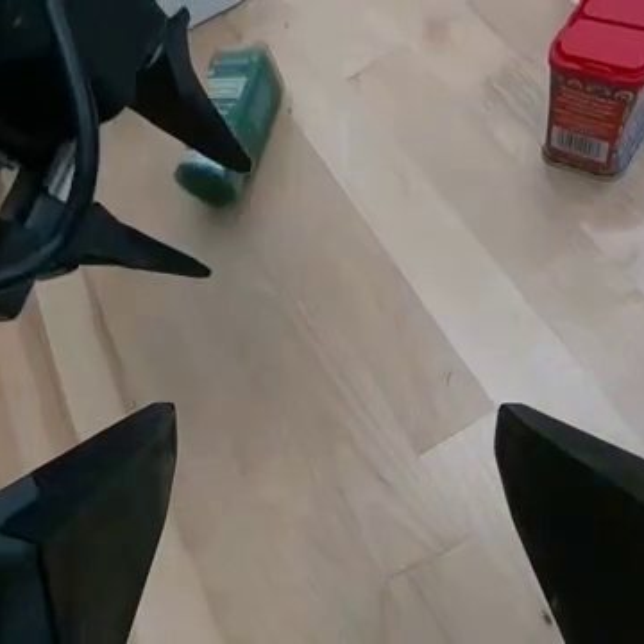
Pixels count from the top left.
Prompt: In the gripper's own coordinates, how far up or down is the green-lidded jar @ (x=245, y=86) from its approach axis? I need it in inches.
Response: The up/down move of the end effector in its own frame that lines it up with the green-lidded jar @ (x=245, y=86) is 2.7 in up.

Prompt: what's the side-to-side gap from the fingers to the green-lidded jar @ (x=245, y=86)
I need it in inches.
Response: For the green-lidded jar @ (x=245, y=86): 1.3 in to the left.

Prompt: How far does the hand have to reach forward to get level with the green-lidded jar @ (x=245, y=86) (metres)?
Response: 0.316 m.

